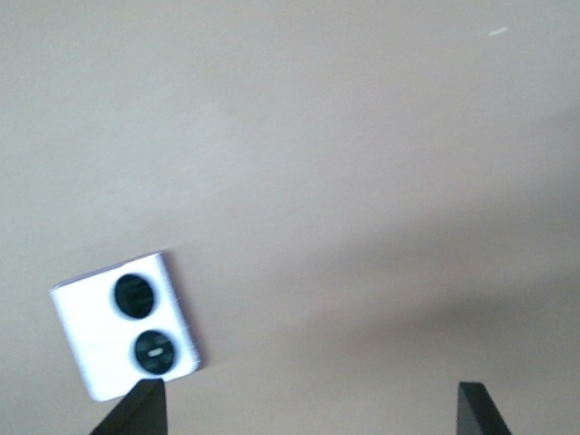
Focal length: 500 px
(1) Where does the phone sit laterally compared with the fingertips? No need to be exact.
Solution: Roughly 6 in left.
